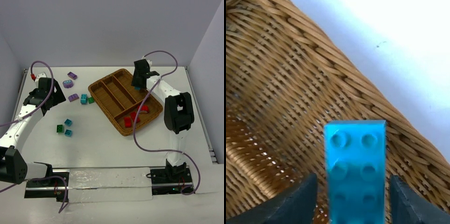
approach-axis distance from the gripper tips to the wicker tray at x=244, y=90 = 0.104 m
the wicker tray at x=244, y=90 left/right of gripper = left
